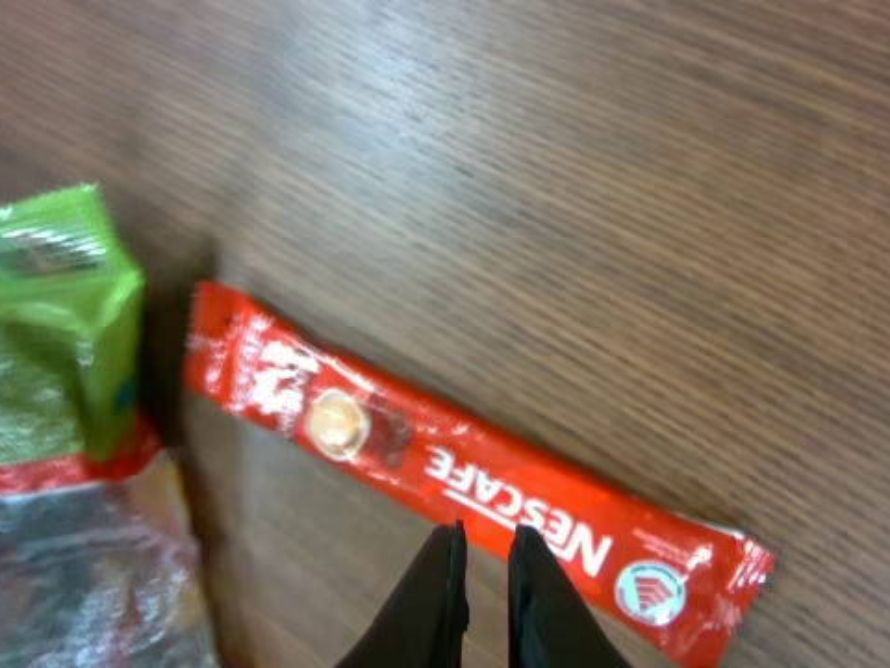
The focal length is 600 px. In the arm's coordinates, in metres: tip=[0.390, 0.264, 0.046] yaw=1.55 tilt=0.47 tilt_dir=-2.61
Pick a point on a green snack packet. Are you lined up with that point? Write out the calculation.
Green snack packet: at (19, 275)
Going straight down, the gripper lands at: (538, 477)
Error right in the image: about -0.139 m
Error up in the image: about 0.048 m
Image right, in the arm's axes = (cos(yaw), sin(yaw)) = (cos(1.55), sin(1.55)) = (0.021, 1.000)
Image up, in the arm's axes = (-sin(yaw), cos(yaw)) = (-1.000, 0.021)
Move = error right * image right + error up * image up = -0.139 * (0.021, 1.000) + 0.048 * (-1.000, 0.021) = (-0.051, -0.138) m
Target = tip + move = (0.390, 0.264) + (-0.051, -0.138) = (0.339, 0.126) m
Length of the move = sqrt((-0.051)^2 + (-0.138)^2) = 0.147 m
Lined up (within 0.02 m)? 0.147 >= 0.02, so no
